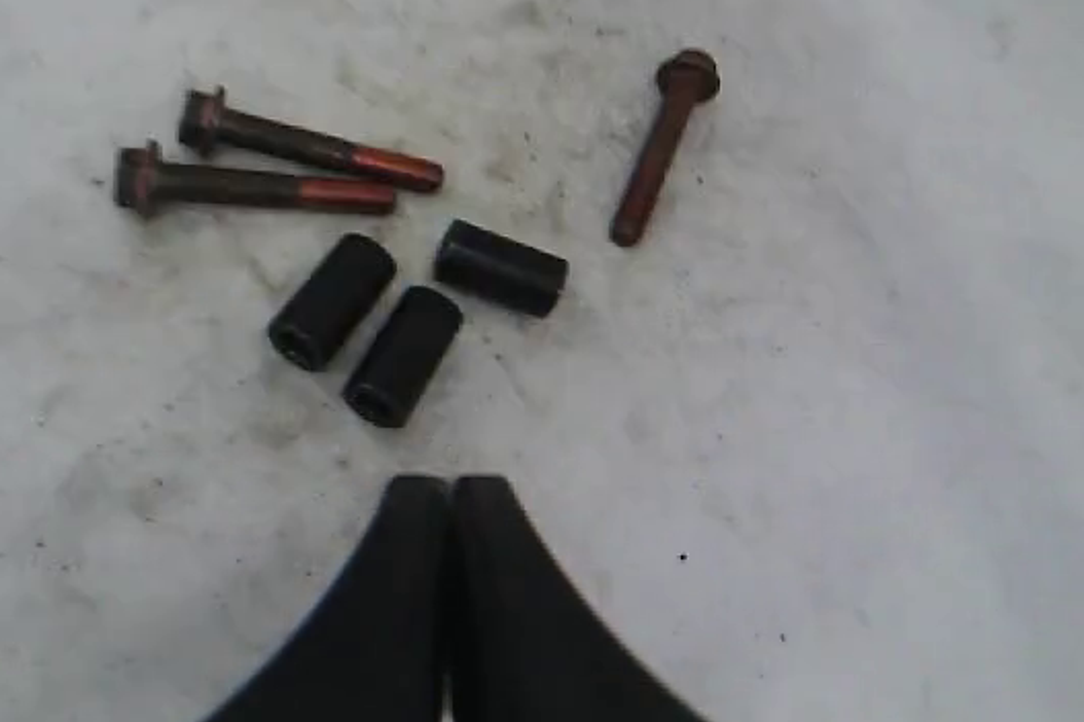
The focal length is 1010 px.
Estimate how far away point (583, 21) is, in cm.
33.8
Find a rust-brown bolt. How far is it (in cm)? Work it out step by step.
Pixel: (149, 184)
Edges: (116, 179), (354, 179)
Size in the image = 354 − 116 = 238 px
True size ≈ 6.2 cm
Depth = focal length × true size / size in the image = 1010 × 6.2 / 238 = 26.3 cm
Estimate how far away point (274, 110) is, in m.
0.29
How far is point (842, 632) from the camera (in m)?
0.26
